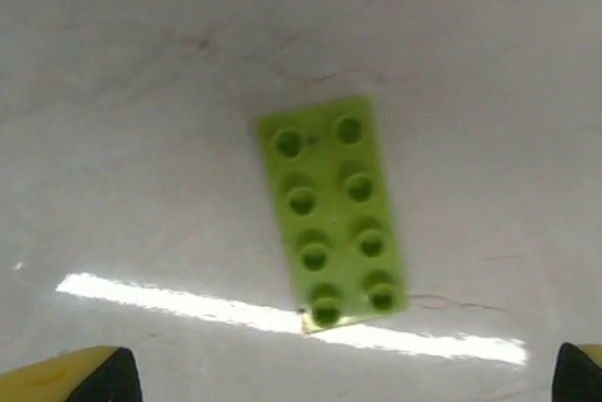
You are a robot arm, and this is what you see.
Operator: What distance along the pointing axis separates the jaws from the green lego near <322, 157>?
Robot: 76 millimeters along the approach axis.
